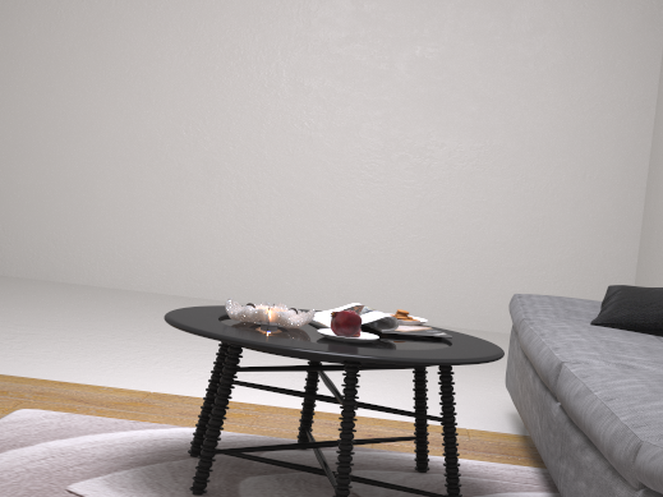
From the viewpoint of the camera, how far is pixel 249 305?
10.4ft

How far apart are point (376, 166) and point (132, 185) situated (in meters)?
1.72

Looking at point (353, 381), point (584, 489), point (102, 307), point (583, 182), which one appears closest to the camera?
point (584, 489)

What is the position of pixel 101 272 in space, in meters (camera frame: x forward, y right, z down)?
(8.06, -1.62, 0.17)

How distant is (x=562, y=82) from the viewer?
7.78 m

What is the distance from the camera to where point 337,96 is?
7.89 m

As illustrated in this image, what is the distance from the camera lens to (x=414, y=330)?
10.9ft

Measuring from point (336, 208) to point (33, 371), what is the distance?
145 inches

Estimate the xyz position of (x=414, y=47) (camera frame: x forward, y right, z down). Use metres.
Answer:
(7.84, 0.58, -1.40)

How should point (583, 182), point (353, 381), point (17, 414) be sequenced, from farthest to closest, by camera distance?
1. point (583, 182)
2. point (17, 414)
3. point (353, 381)

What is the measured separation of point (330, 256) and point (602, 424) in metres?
5.61

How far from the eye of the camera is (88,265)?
317 inches

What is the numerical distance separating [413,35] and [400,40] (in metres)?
0.10

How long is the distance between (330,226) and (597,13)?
7.78 feet

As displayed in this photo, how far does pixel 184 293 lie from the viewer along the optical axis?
8.02 metres

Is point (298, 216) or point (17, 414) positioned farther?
point (298, 216)

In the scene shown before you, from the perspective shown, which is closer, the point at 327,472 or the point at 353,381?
the point at 353,381

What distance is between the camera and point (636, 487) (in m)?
2.06

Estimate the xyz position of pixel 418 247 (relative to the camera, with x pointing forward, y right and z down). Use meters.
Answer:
(7.89, 0.61, -0.01)

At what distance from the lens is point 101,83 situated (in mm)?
8000

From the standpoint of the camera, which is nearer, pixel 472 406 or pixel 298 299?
pixel 472 406

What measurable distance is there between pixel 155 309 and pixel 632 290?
12.1 feet

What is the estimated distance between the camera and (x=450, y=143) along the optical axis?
785 cm
